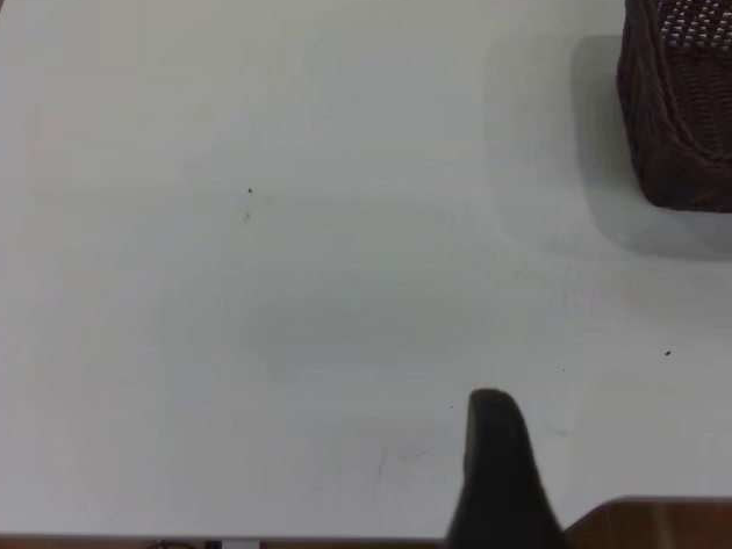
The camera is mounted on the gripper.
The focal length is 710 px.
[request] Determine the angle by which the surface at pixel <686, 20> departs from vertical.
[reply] approximately 22 degrees
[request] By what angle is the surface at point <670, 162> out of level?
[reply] approximately 65 degrees
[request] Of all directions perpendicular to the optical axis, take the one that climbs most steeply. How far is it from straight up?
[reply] approximately 63 degrees
